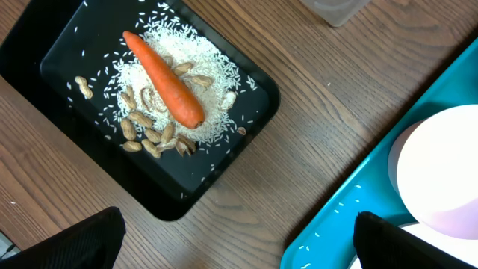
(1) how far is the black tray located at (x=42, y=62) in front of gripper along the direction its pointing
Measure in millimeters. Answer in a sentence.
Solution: The forward offset of the black tray located at (x=42, y=62) from the gripper's fingertips along the gripper's pointing direction is 237 mm.
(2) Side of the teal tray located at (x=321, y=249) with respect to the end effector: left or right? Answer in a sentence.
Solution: Relative to the end effector, the teal tray located at (x=321, y=249) falls on the right.
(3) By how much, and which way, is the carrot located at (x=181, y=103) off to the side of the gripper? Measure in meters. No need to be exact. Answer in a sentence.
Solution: Taken left-right from the claw, the carrot located at (x=181, y=103) is located 0.06 m left.
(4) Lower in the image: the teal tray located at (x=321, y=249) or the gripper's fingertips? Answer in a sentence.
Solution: In the image, the teal tray located at (x=321, y=249) appears lower than the gripper's fingertips.
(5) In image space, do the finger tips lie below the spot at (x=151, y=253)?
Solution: No.
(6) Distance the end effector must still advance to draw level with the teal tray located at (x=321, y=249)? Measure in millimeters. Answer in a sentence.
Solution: Ignoring sideways offset, the teal tray located at (x=321, y=249) is ahead of the fingertips along the tool axis by 119 mm.
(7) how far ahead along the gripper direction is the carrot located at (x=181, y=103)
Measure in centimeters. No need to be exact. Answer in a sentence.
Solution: The fingertips would draw level with the carrot located at (x=181, y=103) after a forward move of 16 cm.
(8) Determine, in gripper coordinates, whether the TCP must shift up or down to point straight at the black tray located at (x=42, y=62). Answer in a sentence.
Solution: For pointing at the black tray located at (x=42, y=62), the required vertical shift in the tool frame is up.
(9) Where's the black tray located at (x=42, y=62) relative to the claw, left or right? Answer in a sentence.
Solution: To reach the black tray located at (x=42, y=62), the hand has to go left.
